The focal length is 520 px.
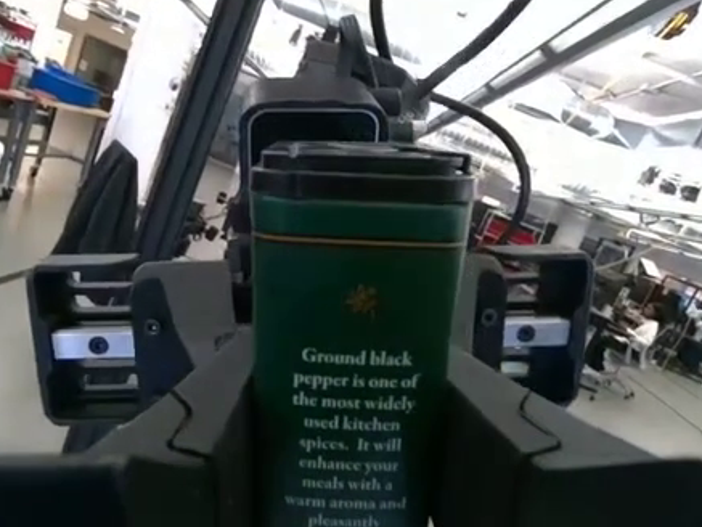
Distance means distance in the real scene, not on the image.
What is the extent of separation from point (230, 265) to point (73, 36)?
5.639m

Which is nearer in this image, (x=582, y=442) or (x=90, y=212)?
(x=582, y=442)

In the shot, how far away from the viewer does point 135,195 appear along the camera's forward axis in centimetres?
238.0

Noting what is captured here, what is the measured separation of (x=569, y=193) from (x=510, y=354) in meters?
6.024

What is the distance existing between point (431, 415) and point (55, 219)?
16.017 ft

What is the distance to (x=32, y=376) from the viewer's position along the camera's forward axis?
2255 millimetres

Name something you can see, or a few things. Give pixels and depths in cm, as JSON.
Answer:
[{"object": "ground black pepper tin", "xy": [365, 265], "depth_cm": 7.0}]

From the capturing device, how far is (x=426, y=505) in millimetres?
84

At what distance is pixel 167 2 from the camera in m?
4.581

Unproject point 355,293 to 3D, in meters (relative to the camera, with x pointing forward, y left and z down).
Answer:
(0.071, 0.000, 0.004)

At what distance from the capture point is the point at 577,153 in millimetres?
5684

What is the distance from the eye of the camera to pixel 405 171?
7.0 cm

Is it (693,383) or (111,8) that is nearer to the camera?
(111,8)

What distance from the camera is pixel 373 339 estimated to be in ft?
0.240

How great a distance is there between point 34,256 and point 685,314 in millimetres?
6419

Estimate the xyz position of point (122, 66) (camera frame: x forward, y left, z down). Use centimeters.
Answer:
(489.0, 224.9, -194.8)

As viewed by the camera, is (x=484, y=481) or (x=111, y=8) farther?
(x=111, y=8)

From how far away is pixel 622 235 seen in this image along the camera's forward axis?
5.933m
